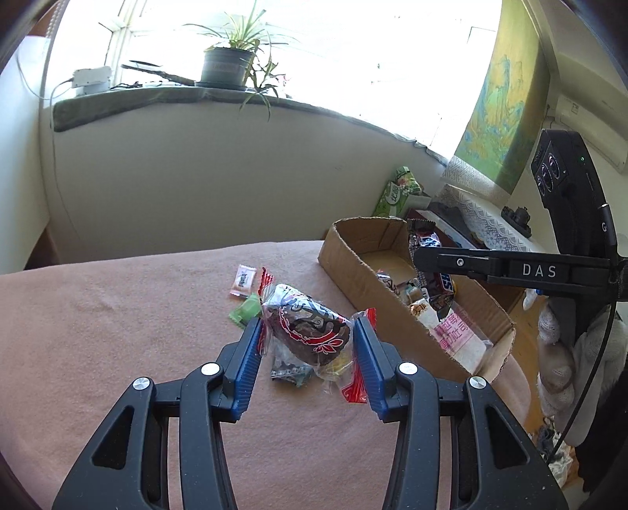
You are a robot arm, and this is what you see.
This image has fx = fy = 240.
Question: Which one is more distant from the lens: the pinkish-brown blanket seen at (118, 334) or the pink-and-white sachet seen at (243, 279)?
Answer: The pink-and-white sachet.

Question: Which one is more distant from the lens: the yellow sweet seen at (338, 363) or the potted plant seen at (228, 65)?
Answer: The potted plant.

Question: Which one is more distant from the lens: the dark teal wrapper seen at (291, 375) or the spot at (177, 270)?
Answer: The spot at (177, 270).

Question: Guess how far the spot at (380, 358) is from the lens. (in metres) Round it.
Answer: Approx. 0.08 metres.

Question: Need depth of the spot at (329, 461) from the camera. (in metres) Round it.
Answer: Approx. 0.14 metres.

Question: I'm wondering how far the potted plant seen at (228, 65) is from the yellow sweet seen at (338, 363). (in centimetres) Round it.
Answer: Approx. 65 centimetres.

